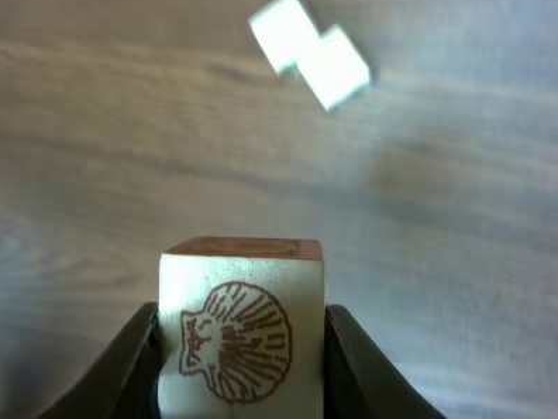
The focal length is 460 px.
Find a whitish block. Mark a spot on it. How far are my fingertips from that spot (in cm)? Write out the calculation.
Where the fingertips would meet: at (240, 331), depth ≈ 9.5 cm
Whitish block: at (240, 304), depth ≈ 7.9 cm
Ahead = object depth - fingertip depth = 7.9 - 9.5 = -1.6 cm
Right of the fingertips ≈ 0.0 cm
Down from the fingertips ≈ -1.0 cm
Straight-line distance = sqrt(ahead^2 + right^2 + down^2) = sqrt((-1.6)^2 + 0.0^2 + (-1.0)^2) = 1.9 cm
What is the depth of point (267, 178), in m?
0.290
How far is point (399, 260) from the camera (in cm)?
26.3
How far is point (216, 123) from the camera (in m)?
0.300
